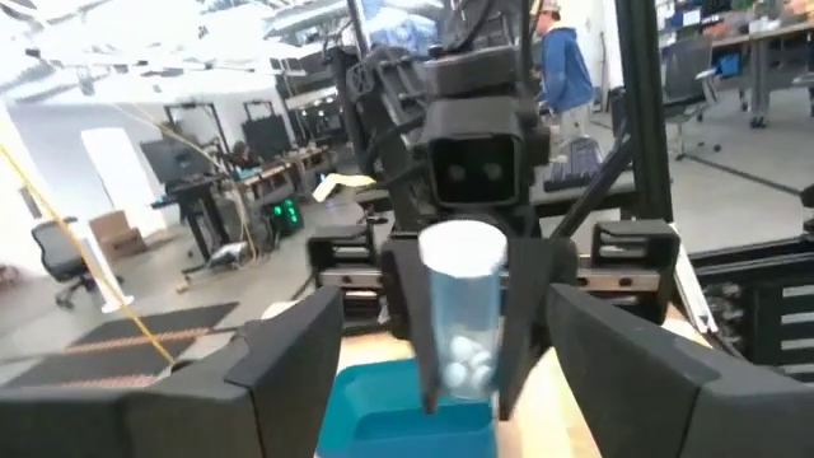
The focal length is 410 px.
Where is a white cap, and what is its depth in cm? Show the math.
Location: (462, 243)
Opposite edges: (420, 249), (505, 249)
Size in pixels = 505 - 420 = 85 px
Real size ~ 2.7 cm
Distance = focal length * real size / size in pixels = 410 * 2.7 / 85 = 13.0 cm
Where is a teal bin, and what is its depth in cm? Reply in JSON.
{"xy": [377, 425], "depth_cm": 48.5}
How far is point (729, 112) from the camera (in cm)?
519.3
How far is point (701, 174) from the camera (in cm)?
363.6
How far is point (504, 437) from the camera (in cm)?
43.1
